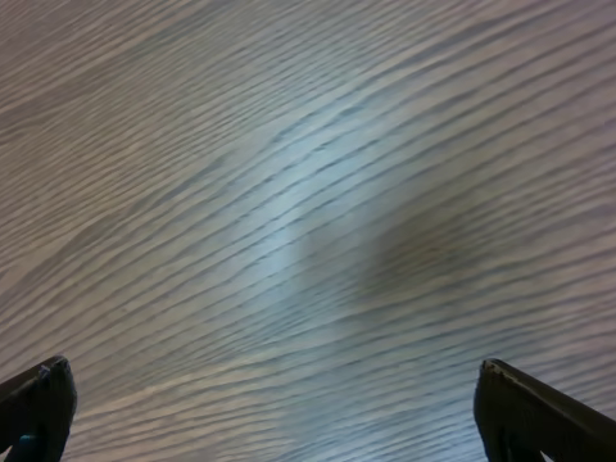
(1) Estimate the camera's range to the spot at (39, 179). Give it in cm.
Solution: 27.7 cm.
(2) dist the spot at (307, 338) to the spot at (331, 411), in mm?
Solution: 49 mm.
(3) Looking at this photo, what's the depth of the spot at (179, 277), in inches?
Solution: 10.6 in.
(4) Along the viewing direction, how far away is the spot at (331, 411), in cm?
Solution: 26.6 cm.
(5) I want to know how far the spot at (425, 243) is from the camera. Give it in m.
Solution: 0.248 m.
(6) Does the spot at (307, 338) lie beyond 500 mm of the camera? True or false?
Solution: False.
